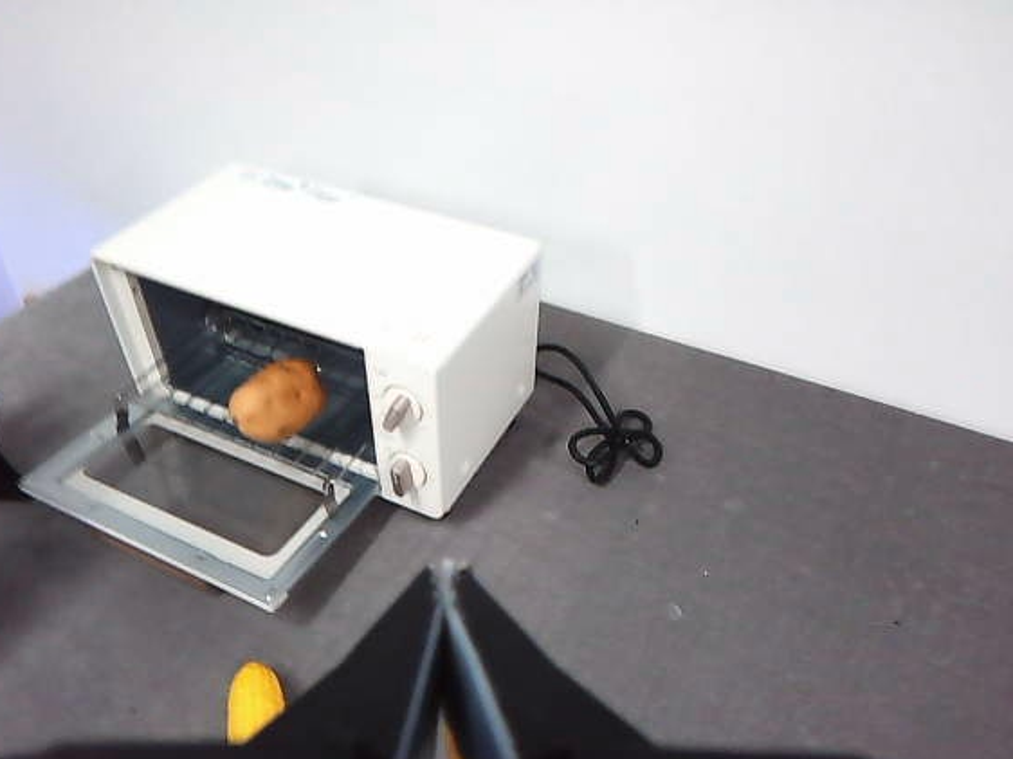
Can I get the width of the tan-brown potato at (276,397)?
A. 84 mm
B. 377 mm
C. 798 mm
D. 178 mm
A
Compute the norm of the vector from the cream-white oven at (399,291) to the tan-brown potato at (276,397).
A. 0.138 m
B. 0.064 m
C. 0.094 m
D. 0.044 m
A
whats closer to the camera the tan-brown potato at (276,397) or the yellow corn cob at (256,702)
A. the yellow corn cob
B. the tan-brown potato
A
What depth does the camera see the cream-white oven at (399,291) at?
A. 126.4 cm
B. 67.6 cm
B
